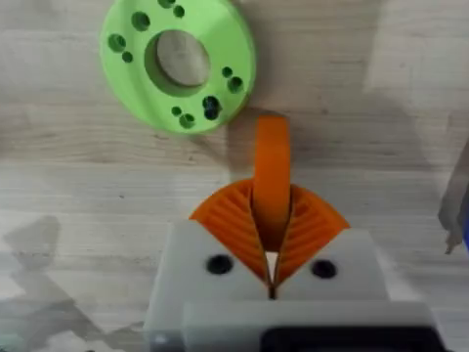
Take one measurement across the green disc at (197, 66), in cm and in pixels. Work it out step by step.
Real size ≈ 8.7 cm
Edges: (104, 66), (255, 66)
Apparent size = 255 - 104 = 151 px
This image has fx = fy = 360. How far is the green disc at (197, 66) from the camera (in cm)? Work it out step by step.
Depth = focal length × real size / apparent size = 360 × 8.7 / 151 = 20.7 cm
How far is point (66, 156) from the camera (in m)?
0.259
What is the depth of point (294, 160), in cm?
25.4
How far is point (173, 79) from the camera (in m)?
0.226
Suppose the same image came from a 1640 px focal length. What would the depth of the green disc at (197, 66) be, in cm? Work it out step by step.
Depth = focal length × real size / apparent size = 1640 × 8.7 / 151 = 94.5 cm
